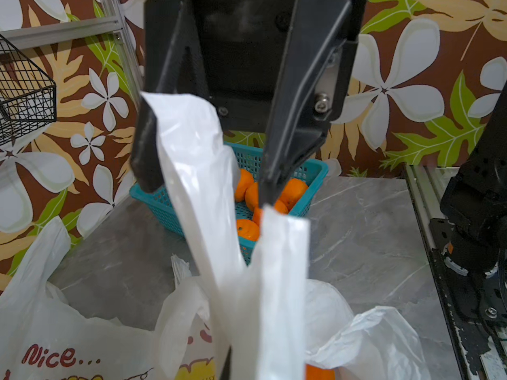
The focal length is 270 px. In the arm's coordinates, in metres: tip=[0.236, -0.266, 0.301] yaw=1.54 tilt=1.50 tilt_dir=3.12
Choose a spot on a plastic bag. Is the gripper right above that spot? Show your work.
Plastic bag: pixel (37, 370)
Where the gripper would land: below the image
Error right in the image ≈ -0.311 m
Error up in the image ≈ 0.135 m
Image right, in the arm's axes = (cos(yaw), sin(yaw)) = (cos(1.54), sin(1.54)) = (0.031, 1.000)
Image up, in the arm's axes = (-sin(yaw), cos(yaw)) = (-1.000, 0.031)
Move = error right × image right + error up × image up = -0.311 × (0.031, 1.000) + 0.135 × (-1.000, 0.031) = (-0.145, -0.307) m
Target = tip + move = (0.236, -0.266) + (-0.145, -0.307) = (0.091, -0.573) m
Distance to move = √((-0.145)² + (-0.307)²) = 0.340 m
Lined up (within 0.02 m)? 0.340 ≥ 0.02, so no
